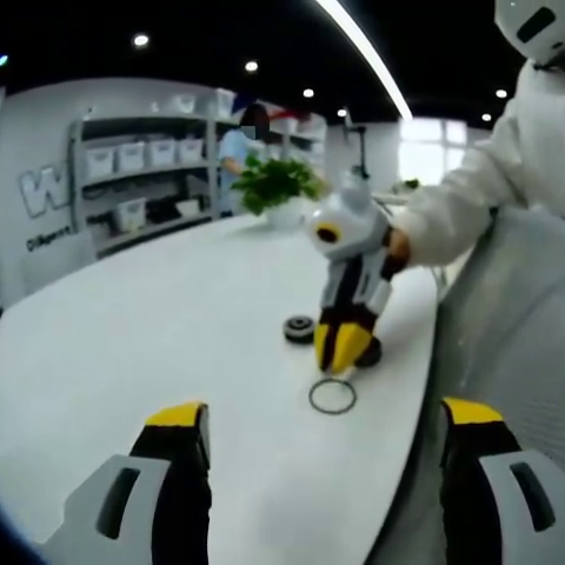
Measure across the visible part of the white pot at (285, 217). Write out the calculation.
True size: about 14.2 cm
Edge pixels: (269, 223), (302, 210)
Size in pixels = sqrt((302 - 269)^2 + (223 - 210)^2) = 35 px
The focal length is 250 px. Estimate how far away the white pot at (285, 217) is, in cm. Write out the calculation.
Depth = focal length * true size / size in pixels = 250 * 14.2 / 35 = 101.4 cm
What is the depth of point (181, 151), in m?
1.878
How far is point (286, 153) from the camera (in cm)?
342.1
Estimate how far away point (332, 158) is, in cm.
457.8
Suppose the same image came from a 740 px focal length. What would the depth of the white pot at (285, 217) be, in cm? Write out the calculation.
Depth = focal length * true size / size in pixels = 740 * 14.2 / 35 = 300.2 cm
